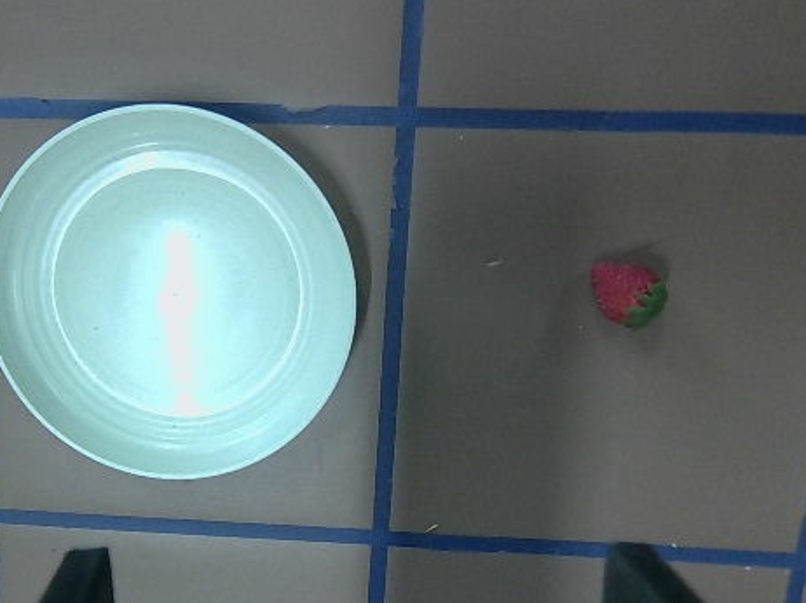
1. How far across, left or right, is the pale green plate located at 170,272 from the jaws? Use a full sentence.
The left/right gap between the gripper fingers and the pale green plate located at 170,272 measures 8.7 centimeters to the left.
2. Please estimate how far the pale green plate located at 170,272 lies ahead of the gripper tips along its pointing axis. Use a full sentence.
For the fingertips to be even with the pale green plate located at 170,272, the arm must advance 28.9 centimeters.
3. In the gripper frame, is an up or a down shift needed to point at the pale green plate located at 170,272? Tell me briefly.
Shift up.
